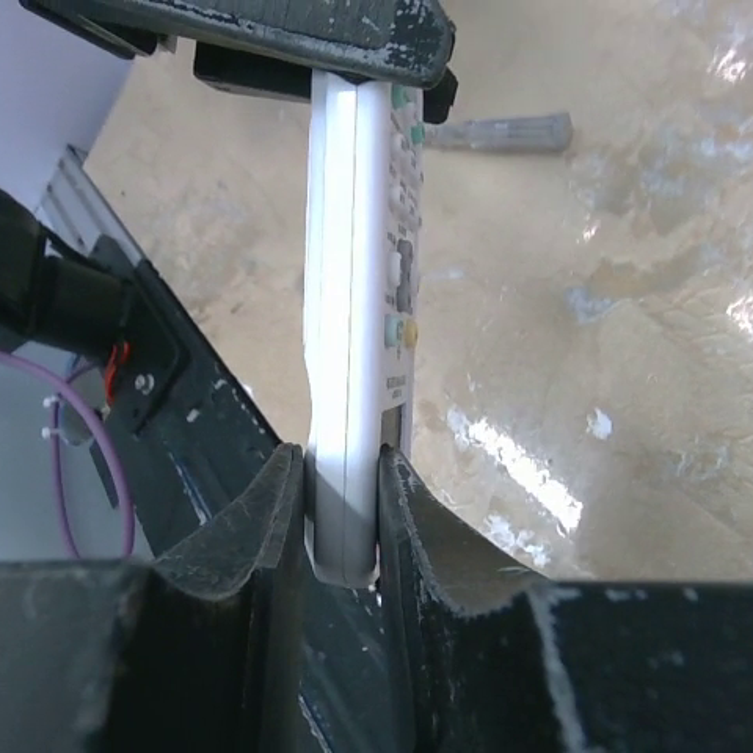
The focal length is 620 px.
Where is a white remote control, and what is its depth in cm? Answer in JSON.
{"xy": [366, 129], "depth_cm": 12.9}
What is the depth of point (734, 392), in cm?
19.2
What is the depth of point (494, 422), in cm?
24.5
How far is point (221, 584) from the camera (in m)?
0.071
